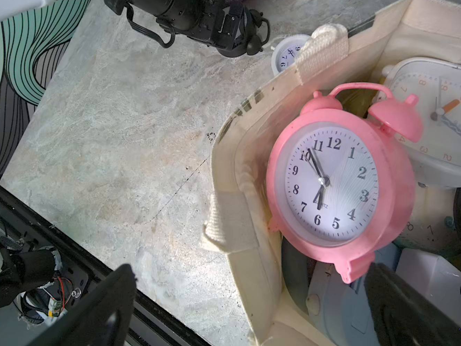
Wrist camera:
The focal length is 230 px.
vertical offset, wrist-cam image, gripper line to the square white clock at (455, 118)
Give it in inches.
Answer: 0.8 inches up.
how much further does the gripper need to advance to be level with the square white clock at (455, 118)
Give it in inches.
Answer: Approximately 4.5 inches.
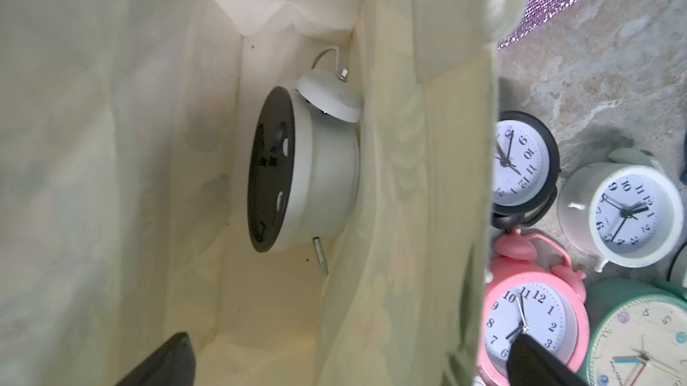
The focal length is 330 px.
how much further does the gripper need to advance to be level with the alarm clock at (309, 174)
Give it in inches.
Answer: Approximately 4.8 inches.
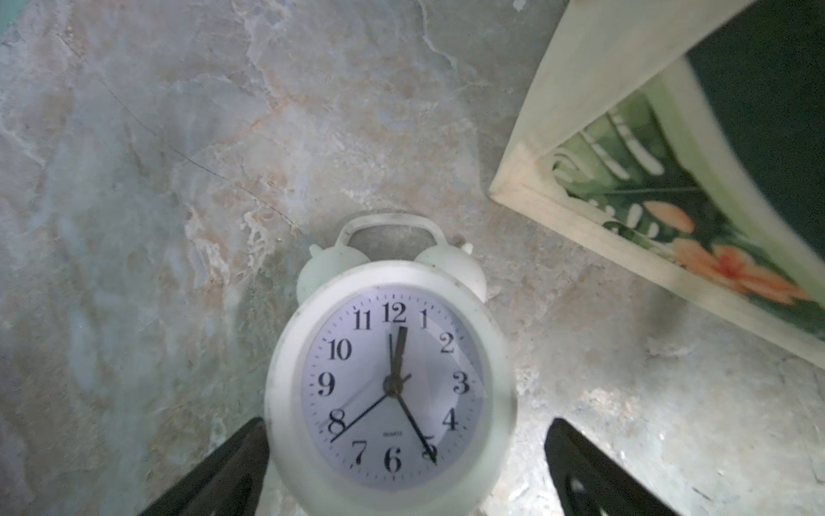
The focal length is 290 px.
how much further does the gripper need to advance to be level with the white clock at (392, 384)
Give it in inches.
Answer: Approximately 0.3 inches.
